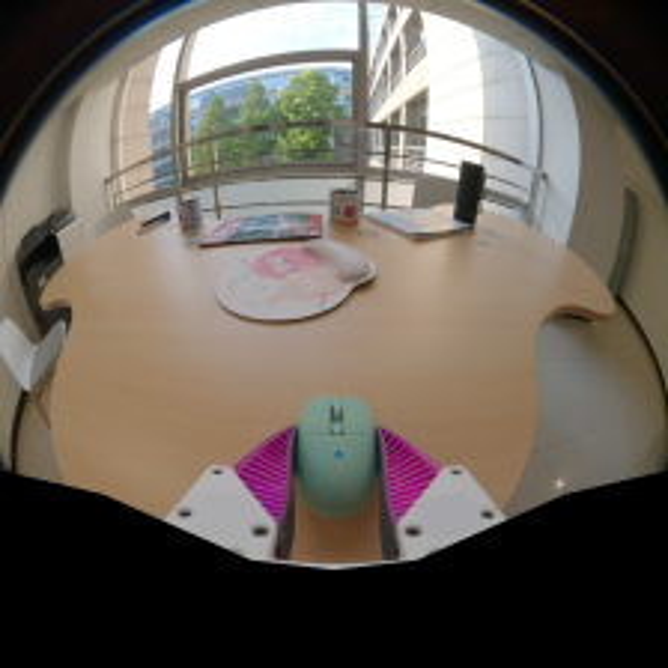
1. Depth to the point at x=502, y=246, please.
About 585 mm
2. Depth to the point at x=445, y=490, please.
About 82 mm
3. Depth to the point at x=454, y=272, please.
About 426 mm
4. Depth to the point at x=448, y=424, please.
About 208 mm
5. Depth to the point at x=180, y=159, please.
About 1529 mm
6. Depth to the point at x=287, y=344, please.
About 283 mm
